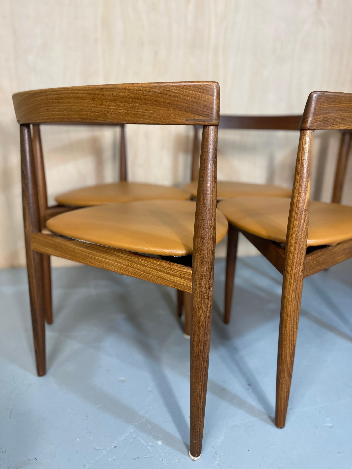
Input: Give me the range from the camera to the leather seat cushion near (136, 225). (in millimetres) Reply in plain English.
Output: The camera sees the leather seat cushion near (136, 225) at a depth of 1127mm.
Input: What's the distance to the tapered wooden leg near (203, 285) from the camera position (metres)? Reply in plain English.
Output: Seen from the camera, the tapered wooden leg near (203, 285) lies at a depth of 0.993m.
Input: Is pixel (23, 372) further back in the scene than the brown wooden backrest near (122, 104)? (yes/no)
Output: yes
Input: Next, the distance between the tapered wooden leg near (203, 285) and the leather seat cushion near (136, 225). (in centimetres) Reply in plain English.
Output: A string stretched from the tapered wooden leg near (203, 285) to the leather seat cushion near (136, 225) would measure 23.0cm.
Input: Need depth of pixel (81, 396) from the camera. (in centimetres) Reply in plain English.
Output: Pixel (81, 396) is at a depth of 127.0cm.
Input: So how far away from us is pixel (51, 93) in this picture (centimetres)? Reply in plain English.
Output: Relative to the camera, pixel (51, 93) sits at a depth of 101.6cm.
